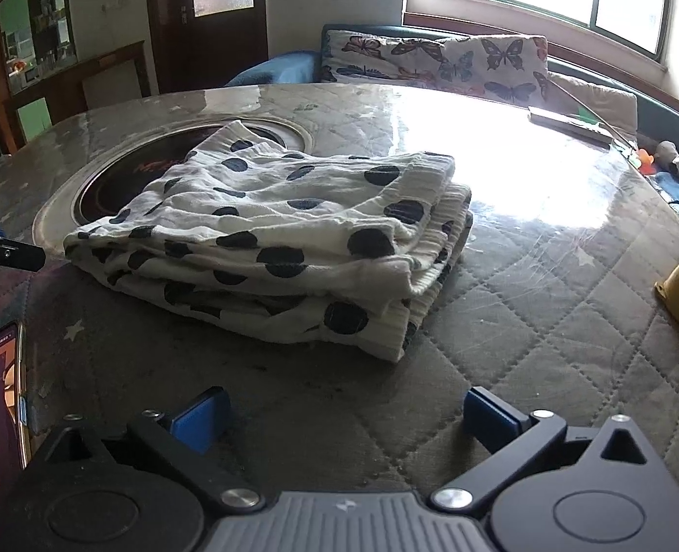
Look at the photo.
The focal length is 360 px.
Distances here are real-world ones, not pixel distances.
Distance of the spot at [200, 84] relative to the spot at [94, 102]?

0.94m

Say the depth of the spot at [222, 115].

0.48m

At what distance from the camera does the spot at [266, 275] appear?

0.14m

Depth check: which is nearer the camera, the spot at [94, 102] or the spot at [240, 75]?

The spot at [240, 75]

